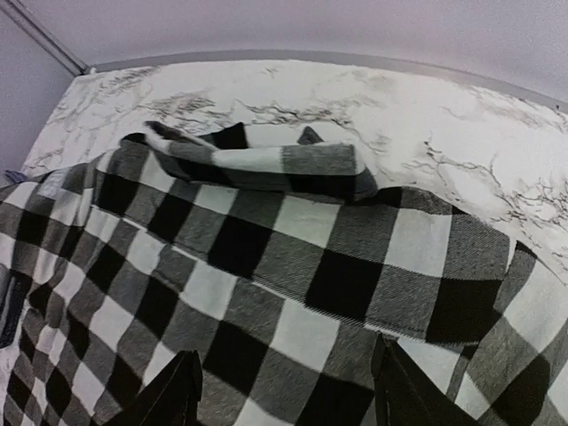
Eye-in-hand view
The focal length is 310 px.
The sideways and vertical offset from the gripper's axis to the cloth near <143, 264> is 0.116m left and 0.062m down.
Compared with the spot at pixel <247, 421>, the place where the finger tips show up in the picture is higher.
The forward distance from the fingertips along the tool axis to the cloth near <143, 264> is 0.140m.
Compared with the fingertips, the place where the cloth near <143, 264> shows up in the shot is higher.
